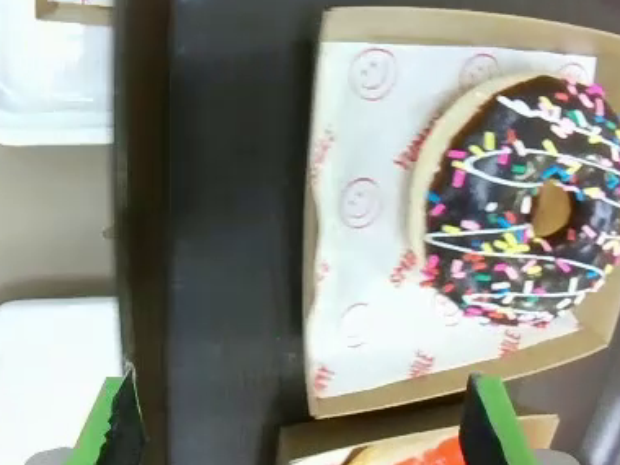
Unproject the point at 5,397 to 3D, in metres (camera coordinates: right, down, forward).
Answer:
(-0.220, 0.120, 0.378)

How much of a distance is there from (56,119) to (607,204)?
0.968ft

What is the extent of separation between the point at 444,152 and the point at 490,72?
3.3 cm

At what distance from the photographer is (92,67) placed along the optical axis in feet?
1.096

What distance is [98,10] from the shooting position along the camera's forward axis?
12.66 inches

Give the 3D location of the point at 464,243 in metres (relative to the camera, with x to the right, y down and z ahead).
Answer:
(0.050, 0.004, 0.188)

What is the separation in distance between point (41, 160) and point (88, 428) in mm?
285

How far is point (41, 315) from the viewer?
0.360 meters

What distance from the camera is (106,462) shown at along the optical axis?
0.109 metres

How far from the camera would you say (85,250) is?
0.383 m

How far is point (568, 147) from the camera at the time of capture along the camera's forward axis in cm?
18.5

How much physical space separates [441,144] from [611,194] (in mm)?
71

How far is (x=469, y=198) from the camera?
0.600 feet

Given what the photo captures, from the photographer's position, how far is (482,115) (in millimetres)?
178

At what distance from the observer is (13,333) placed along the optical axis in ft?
1.183

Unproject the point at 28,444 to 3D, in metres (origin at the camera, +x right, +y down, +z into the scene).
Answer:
(-0.219, 0.167, 0.405)

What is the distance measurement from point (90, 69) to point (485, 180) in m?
0.257
